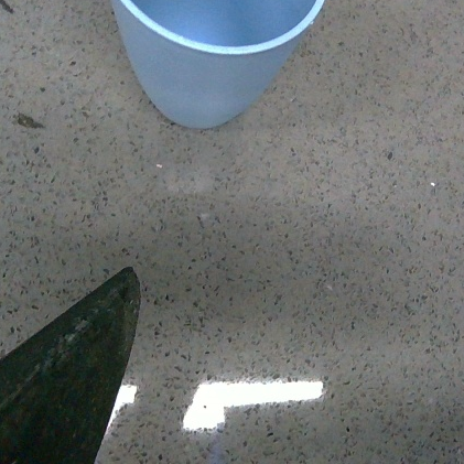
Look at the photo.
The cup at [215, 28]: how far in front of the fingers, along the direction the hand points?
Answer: around 6.8 in
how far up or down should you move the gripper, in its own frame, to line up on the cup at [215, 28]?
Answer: up: 1.3 in
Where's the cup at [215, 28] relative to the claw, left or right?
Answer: left
